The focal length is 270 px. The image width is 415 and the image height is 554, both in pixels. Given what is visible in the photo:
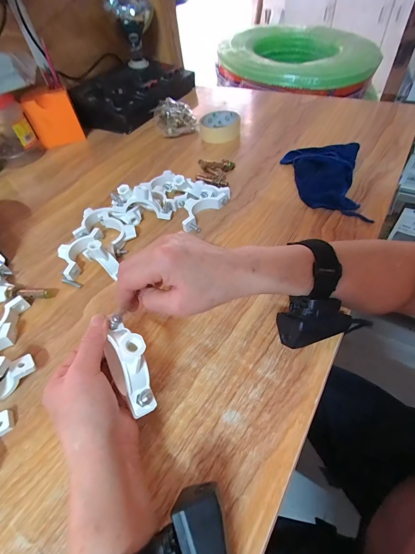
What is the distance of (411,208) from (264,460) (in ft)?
2.857

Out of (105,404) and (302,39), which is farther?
(302,39)

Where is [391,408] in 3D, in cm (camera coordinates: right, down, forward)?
(31.1, 22.2, 45.8)

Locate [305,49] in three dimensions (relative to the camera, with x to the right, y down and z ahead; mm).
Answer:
(374, -864, 1033)

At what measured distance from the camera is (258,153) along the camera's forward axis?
0.538 meters

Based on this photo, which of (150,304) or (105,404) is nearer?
(105,404)

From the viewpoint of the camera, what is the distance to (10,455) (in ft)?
0.803

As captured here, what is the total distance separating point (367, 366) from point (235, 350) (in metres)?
1.007

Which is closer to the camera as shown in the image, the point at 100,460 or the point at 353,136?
the point at 100,460

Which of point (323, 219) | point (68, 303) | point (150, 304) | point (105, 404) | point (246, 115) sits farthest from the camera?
point (246, 115)

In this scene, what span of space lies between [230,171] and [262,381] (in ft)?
1.217

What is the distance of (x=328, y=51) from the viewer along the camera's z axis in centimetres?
105.9

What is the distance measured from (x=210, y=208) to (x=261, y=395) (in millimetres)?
286

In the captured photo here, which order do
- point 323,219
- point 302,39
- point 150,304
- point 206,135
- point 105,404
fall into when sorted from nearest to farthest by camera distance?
point 105,404 < point 150,304 < point 323,219 < point 206,135 < point 302,39

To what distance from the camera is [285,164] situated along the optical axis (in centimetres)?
49.6

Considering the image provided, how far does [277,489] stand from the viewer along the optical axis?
0.687ft

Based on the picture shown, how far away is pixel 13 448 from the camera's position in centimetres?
24.8

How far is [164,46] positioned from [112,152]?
0.443 meters

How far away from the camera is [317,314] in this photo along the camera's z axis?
242 mm

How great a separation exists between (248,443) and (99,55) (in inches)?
38.45

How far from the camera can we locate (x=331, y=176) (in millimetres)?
406

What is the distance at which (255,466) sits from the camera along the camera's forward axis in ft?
0.728

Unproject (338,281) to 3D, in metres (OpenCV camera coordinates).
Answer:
(0.120, 0.004, 0.250)
